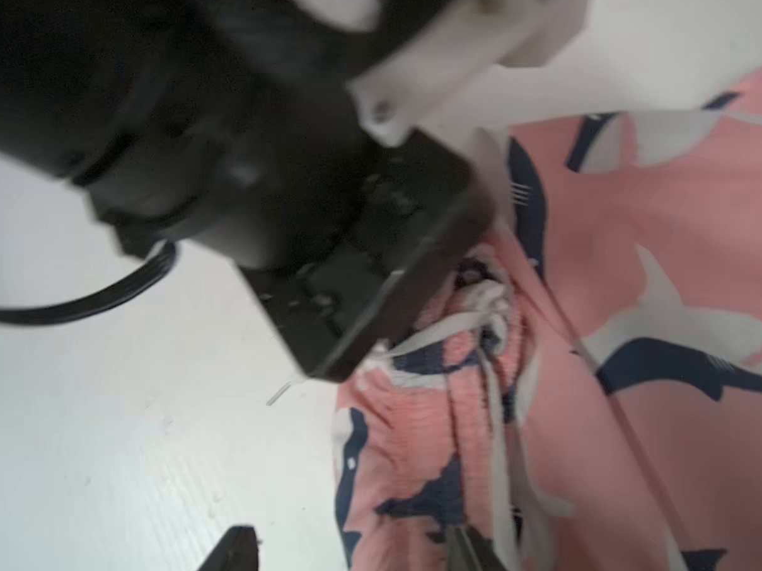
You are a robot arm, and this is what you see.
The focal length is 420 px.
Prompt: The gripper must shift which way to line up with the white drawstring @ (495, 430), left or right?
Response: right

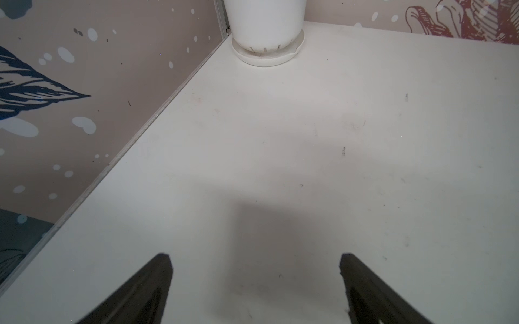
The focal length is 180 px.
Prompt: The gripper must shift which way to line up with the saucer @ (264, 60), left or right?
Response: right

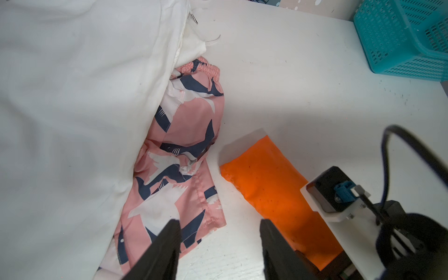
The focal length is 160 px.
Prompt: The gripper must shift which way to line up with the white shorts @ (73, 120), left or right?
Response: left

